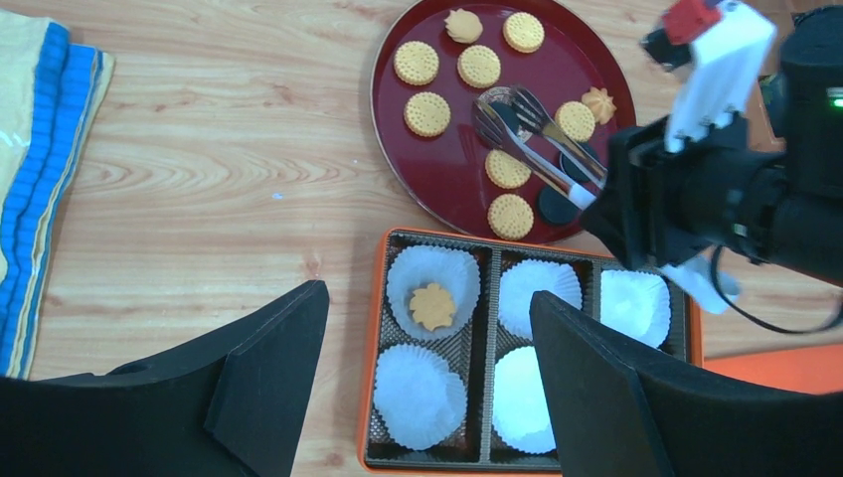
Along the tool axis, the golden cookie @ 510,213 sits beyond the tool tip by 0.23 m.
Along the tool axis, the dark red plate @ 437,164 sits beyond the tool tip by 0.27 m.
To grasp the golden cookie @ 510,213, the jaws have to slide right.
